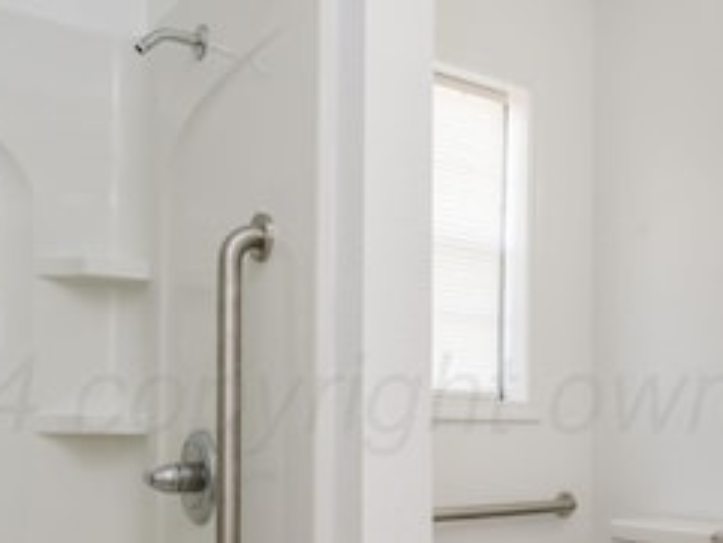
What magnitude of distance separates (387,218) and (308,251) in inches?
5.5

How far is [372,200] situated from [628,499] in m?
1.68

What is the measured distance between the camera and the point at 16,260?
1982 mm

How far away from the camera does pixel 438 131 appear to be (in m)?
2.64

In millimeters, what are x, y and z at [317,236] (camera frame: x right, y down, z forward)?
(-56, -44, 1379)

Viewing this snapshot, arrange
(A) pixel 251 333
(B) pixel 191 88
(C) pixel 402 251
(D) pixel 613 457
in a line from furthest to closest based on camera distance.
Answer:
1. (D) pixel 613 457
2. (B) pixel 191 88
3. (A) pixel 251 333
4. (C) pixel 402 251

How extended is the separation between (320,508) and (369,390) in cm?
19

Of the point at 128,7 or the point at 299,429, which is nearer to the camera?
the point at 299,429

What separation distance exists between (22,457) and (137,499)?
0.24 meters

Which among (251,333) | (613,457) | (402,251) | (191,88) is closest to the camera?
(402,251)

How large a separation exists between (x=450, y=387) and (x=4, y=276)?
1165 millimetres

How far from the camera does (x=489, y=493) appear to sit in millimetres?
2540

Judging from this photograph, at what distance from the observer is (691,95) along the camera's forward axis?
8.61 feet

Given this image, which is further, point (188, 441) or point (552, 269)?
point (552, 269)

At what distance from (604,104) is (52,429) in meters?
1.90

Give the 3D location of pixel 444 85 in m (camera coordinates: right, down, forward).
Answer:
(0.25, -0.51, 2.70)

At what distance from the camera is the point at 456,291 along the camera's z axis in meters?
2.65

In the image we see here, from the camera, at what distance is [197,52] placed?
186cm

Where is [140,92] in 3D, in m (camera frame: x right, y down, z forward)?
(-0.45, -0.36, 2.11)

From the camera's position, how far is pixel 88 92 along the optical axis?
2073mm

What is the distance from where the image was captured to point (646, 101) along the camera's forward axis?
277 cm

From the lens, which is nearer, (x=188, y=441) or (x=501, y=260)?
(x=188, y=441)

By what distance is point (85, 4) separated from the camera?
2.14 meters
